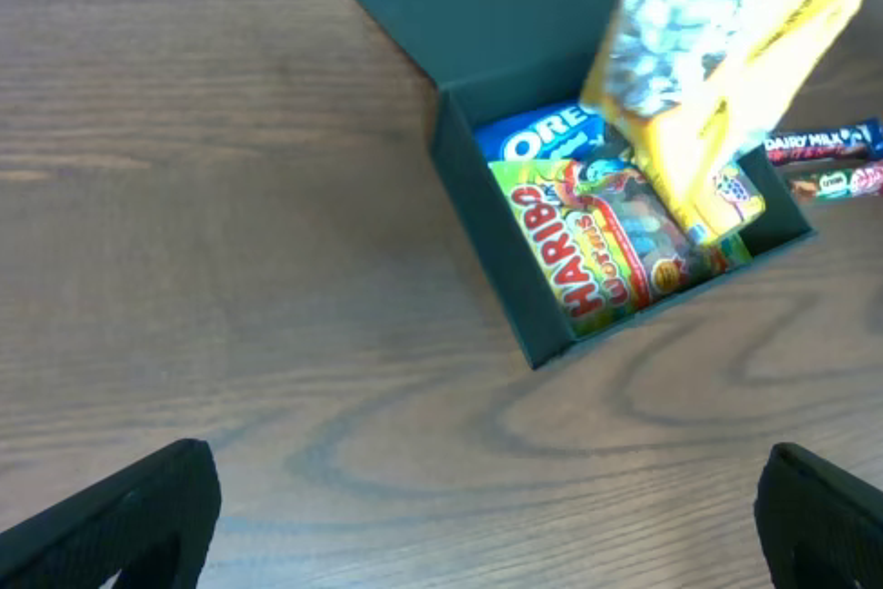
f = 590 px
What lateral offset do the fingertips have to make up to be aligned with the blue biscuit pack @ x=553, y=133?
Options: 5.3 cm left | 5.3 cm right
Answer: 5.3 cm right
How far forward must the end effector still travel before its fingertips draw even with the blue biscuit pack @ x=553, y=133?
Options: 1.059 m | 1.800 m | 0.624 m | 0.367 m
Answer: 0.367 m
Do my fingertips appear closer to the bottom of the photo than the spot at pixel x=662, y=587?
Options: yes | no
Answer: no
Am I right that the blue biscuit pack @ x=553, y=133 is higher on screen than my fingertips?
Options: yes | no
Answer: yes
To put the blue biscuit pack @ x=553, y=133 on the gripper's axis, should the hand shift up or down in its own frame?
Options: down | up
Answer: down
